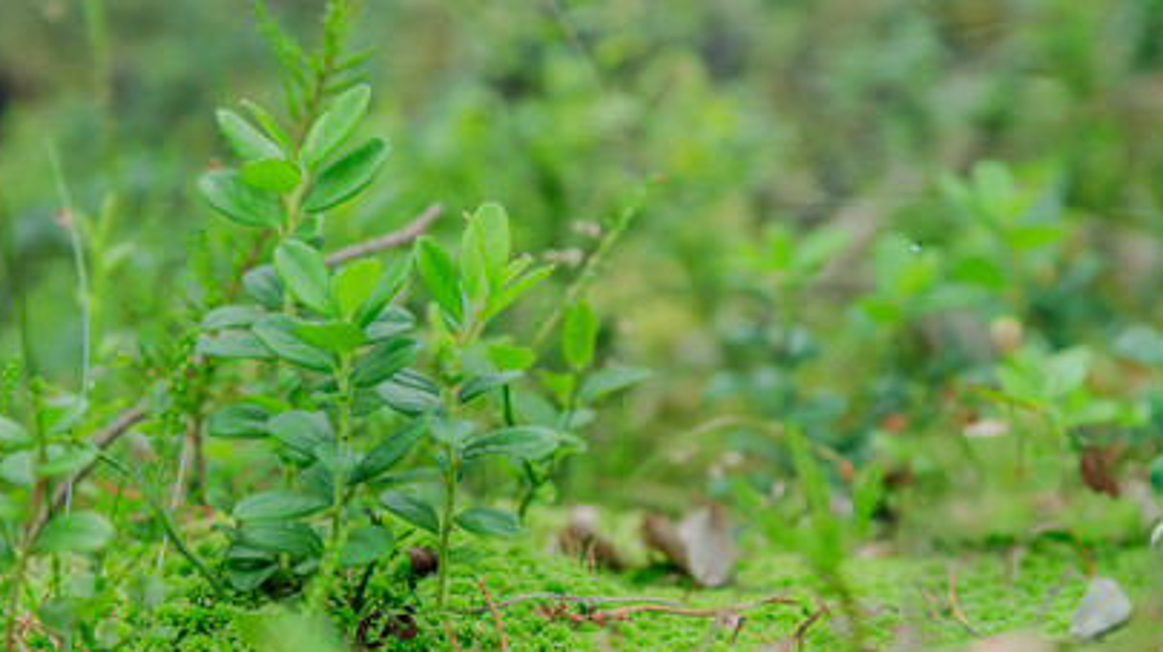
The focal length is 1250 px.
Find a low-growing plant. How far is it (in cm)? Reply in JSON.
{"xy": [311, 351], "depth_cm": 28.2}
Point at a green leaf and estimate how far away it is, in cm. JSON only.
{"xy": [515, 443], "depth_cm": 29.7}
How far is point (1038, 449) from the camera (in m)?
0.412
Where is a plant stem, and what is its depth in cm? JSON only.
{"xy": [446, 529], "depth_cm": 30.4}
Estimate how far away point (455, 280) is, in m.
0.290
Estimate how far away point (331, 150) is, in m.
0.294
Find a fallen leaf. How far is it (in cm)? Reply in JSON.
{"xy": [696, 544], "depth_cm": 39.8}
